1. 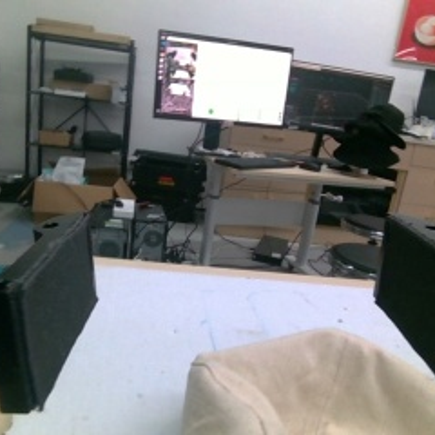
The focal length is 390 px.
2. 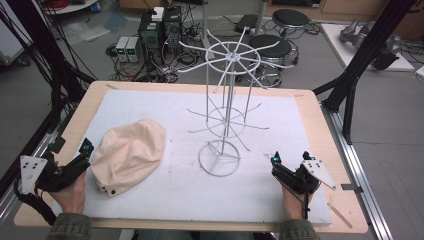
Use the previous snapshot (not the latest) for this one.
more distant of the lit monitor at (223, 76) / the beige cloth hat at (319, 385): the lit monitor
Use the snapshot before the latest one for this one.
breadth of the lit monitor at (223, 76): 36.7 centimetres
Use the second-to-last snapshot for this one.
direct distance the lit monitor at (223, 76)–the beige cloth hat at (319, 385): 174.0 centimetres
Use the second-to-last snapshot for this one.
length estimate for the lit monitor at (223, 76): 64.2 centimetres
